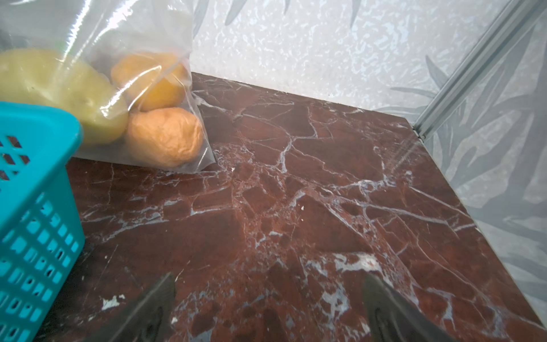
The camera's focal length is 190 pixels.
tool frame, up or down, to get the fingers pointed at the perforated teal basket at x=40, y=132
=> up
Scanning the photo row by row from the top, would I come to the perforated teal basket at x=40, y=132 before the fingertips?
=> yes
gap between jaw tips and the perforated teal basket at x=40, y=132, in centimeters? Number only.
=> 15.7
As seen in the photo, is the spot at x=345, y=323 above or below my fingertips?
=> below
